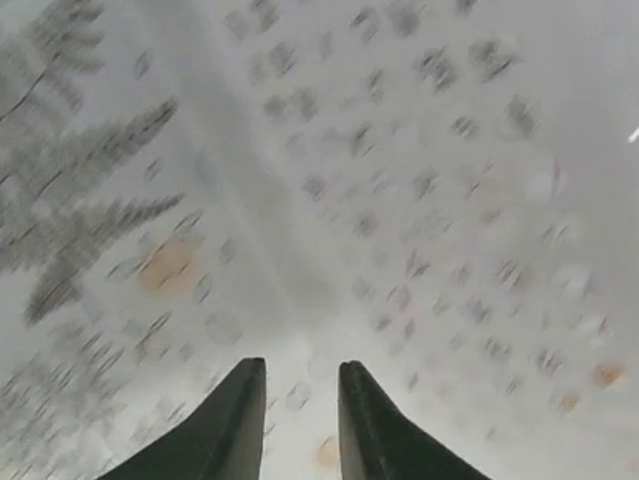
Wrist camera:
1. At what distance from the camera does the spot at (574, 235) appear? Answer in centimetres. Just the number.
22.1
2. How far away from the viewer does the spot at (483, 74) sit? Answer in centimetres. Just the number.
20.0
3. How far is the spot at (384, 381) from me, looking through this camera? Answer in centimetres. Just the number.
20.9
4. Measure how far the spot at (94, 142) and the spot at (86, 397) are from each other. Answer in centimetres. Just the number.
6.7
5. From where this photo was taken, how far away is the spot at (94, 142)? Answer in centimetres. Just the number.
16.9
6. distance from camera to the spot at (367, 80)? Answer in centimetres. Just the number.
18.9
7. is the spot at (86, 397) closer than 8 cm to the camera
No.
